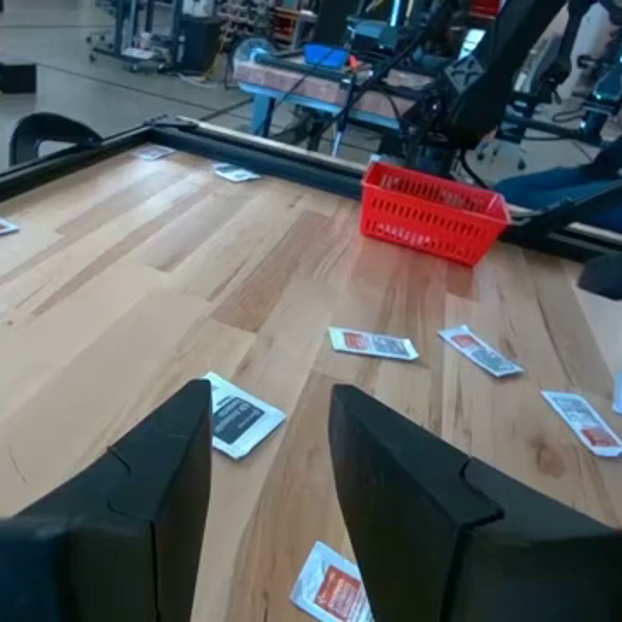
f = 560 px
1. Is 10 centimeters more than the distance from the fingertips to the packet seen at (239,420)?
No.
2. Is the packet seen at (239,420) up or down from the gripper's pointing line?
Down.
